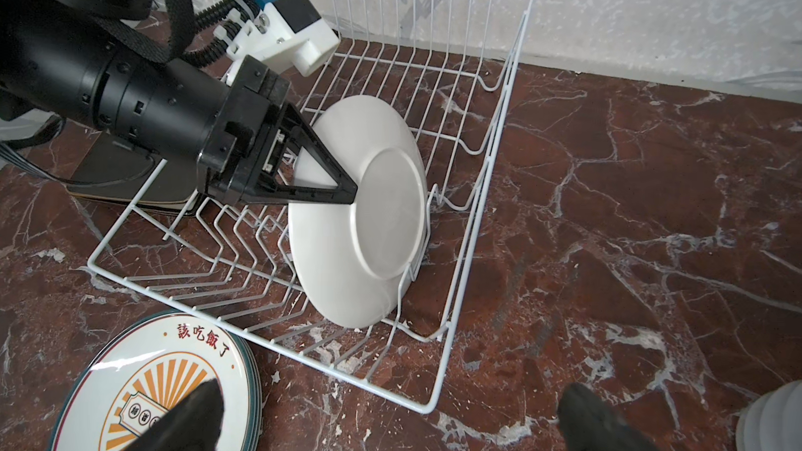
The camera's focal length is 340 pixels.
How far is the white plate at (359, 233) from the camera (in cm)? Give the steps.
True size ≈ 18.2 cm
Edges: (325, 317), (393, 108)
Apparent size = sqrt((393 - 325)^2 + (317 - 108)^2) = 220 px
Depth = focal length * true size / apparent size = 340 * 18.2 / 220 = 28.1 cm
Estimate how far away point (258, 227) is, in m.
0.443
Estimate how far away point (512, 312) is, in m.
0.356
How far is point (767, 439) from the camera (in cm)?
25.3
